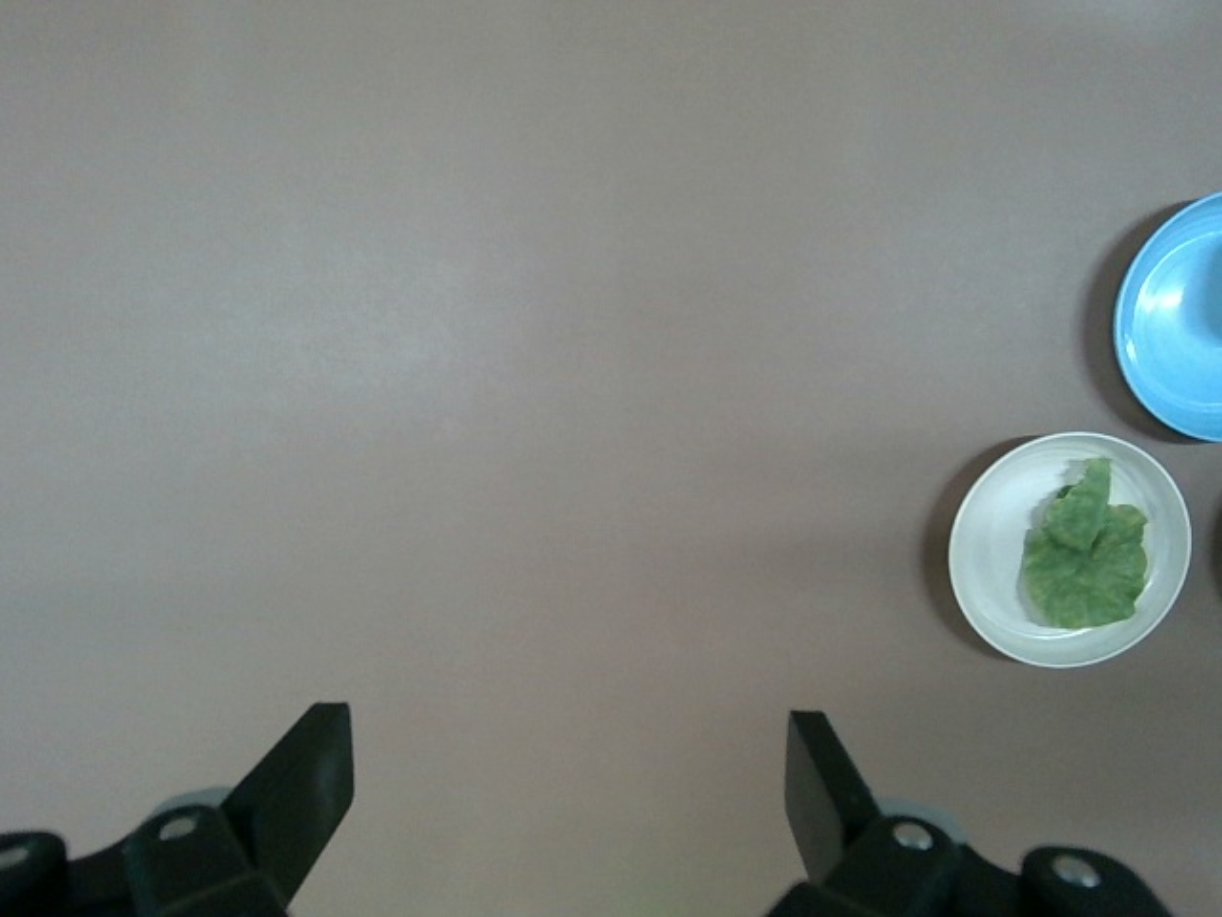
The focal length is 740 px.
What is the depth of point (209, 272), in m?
0.604
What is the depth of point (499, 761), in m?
0.659
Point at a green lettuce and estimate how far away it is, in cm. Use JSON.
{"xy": [1083, 554], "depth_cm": 61.5}
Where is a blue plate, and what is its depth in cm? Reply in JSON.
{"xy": [1169, 306], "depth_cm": 59.6}
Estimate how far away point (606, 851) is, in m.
0.670
